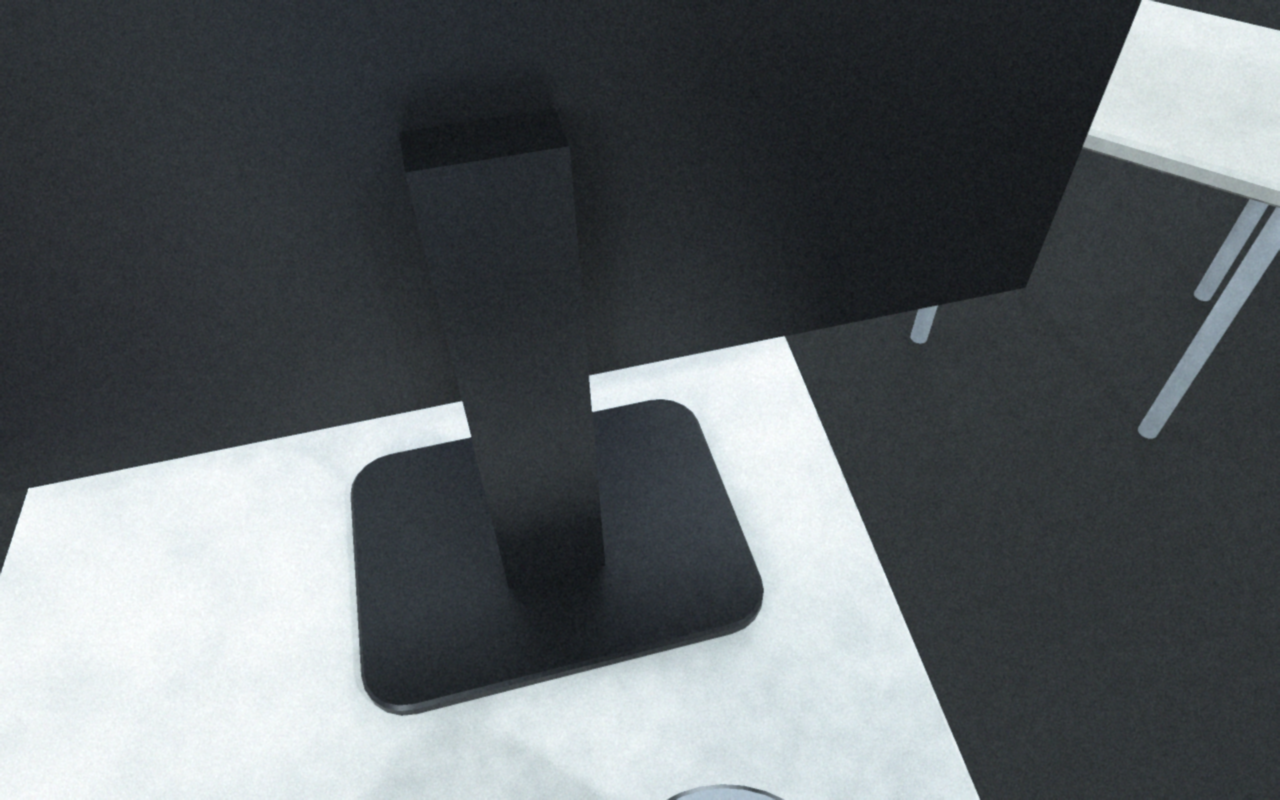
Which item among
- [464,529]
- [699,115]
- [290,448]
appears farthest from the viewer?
[290,448]

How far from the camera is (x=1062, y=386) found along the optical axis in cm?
147.1

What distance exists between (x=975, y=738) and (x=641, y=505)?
2.552 ft

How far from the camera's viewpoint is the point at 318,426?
1.327 feet

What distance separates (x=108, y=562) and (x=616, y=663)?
30.5 cm

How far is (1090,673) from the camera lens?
1.145 m

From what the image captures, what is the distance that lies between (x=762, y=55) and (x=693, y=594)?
28.5cm

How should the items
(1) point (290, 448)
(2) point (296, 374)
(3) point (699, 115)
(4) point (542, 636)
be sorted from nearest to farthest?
(3) point (699, 115) → (2) point (296, 374) → (4) point (542, 636) → (1) point (290, 448)

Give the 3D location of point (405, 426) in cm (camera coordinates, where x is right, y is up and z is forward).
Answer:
(-15.4, -1.7, 58.8)

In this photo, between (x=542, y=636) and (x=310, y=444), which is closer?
(x=542, y=636)

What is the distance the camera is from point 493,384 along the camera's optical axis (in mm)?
376

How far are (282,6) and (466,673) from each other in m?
0.324

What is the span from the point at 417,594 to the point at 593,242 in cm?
23.7

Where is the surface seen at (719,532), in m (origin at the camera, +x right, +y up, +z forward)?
(0.046, -0.077, 0.518)

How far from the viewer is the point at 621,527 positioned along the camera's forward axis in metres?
0.521

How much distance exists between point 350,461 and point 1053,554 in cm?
104.8

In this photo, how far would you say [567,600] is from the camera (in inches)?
19.30

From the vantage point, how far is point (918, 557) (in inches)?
49.68

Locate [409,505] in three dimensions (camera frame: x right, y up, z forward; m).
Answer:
(-0.137, -0.063, 0.534)

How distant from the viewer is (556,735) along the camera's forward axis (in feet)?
1.480

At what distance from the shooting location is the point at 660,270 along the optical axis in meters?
0.389

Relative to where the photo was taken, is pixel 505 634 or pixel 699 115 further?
pixel 505 634

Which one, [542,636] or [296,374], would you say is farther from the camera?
[542,636]
